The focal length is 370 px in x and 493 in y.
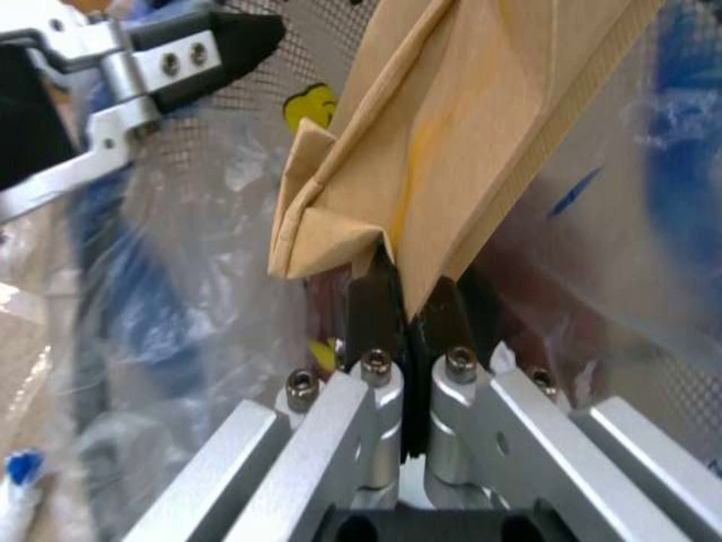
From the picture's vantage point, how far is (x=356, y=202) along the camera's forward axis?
143 millimetres
